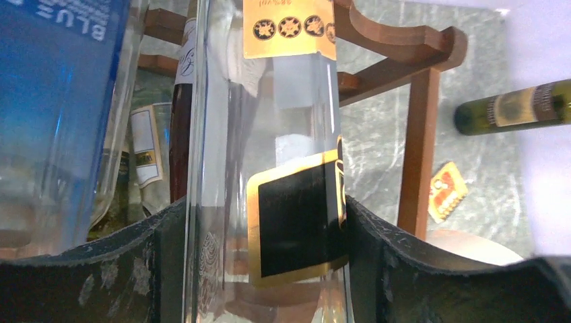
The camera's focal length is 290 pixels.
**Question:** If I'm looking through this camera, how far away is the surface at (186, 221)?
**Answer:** approximately 12.0 centimetres

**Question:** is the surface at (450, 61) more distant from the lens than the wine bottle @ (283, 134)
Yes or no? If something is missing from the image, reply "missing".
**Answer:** yes

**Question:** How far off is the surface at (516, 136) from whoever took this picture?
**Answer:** approximately 71.1 centimetres

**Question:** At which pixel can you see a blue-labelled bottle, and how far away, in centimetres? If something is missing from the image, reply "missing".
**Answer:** (60, 81), 9.9 centimetres

